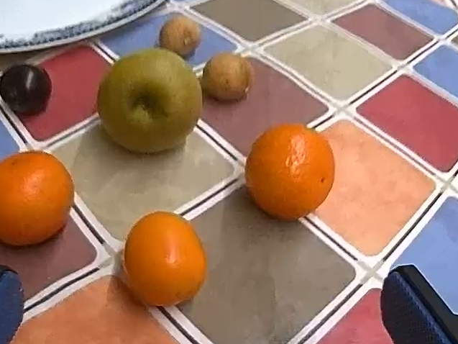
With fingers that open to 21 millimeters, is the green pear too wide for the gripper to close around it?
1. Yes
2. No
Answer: 1
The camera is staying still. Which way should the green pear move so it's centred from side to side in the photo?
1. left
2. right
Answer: 2
